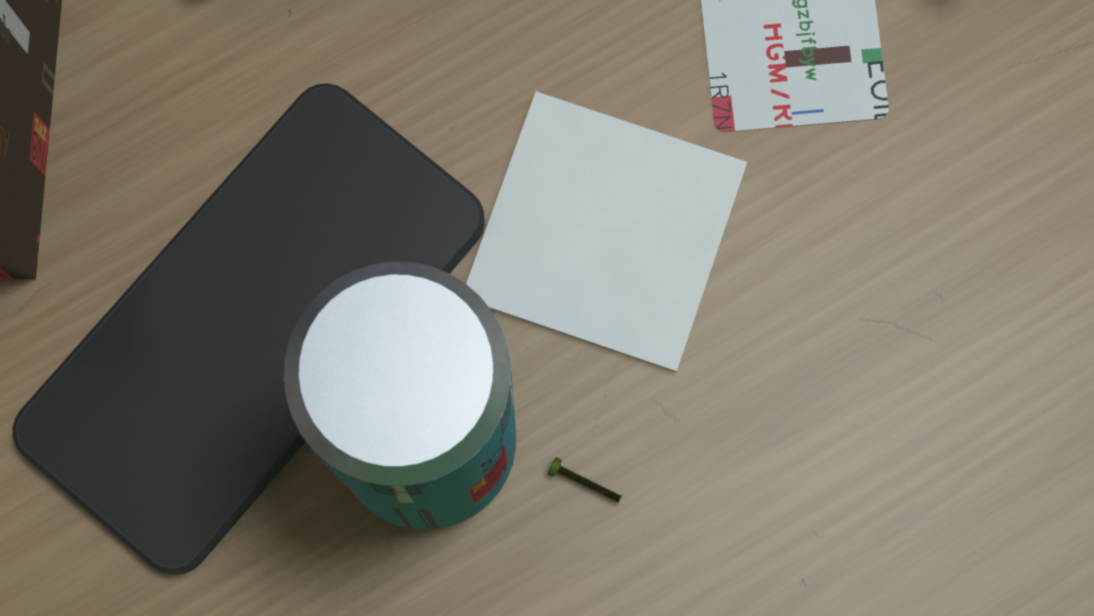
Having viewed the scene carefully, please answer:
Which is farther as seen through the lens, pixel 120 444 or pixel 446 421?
pixel 120 444

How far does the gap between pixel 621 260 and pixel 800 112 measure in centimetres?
7.3

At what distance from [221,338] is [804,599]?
18.9 centimetres

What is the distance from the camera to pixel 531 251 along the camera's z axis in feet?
1.965

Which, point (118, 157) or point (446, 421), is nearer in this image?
point (446, 421)

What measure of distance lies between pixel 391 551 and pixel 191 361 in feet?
0.268

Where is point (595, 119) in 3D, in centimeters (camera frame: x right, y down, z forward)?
(1.5, -5.8, 60.7)

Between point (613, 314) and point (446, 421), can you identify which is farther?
point (613, 314)

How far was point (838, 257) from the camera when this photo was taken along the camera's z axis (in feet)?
1.976

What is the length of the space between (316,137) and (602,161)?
0.286ft

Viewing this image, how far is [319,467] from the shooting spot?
0.589 meters

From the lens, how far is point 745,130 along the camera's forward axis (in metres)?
0.609

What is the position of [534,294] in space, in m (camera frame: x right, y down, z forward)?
(-0.004, -0.004, 0.596)

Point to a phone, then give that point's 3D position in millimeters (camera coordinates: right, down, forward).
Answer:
(223, 323), at (-96, 5, 589)

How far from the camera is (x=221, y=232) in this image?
0.594 m

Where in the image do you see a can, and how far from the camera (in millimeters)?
(405, 392), 458 millimeters

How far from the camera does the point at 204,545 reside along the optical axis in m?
0.577

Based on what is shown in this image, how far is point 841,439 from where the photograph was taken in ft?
1.941

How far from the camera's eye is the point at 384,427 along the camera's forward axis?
45.7cm
